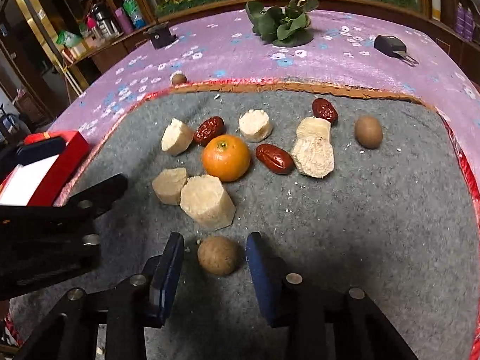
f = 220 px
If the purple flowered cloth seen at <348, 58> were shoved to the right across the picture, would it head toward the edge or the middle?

The edge.

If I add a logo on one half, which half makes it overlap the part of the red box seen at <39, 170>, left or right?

Left.

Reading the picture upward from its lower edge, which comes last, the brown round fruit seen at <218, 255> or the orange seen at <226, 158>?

The orange.

